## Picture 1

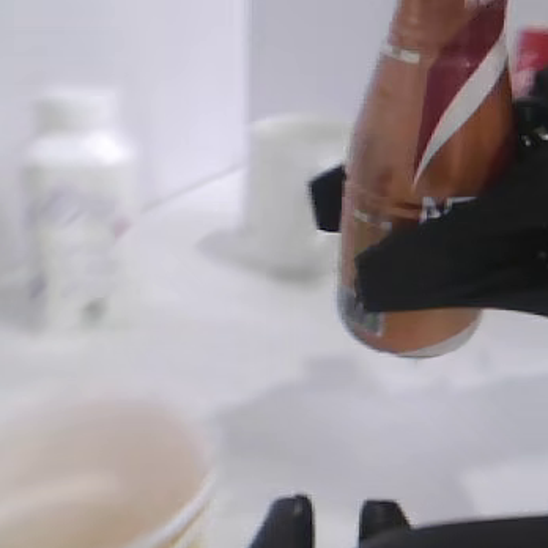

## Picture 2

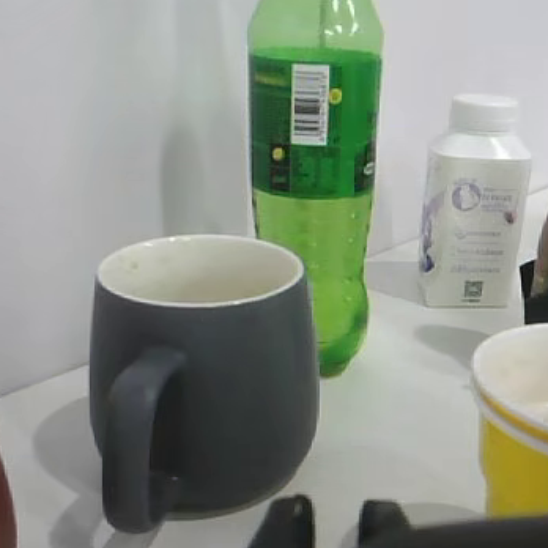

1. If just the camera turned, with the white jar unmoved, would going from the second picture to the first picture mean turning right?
Yes
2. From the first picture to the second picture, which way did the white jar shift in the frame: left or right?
Right
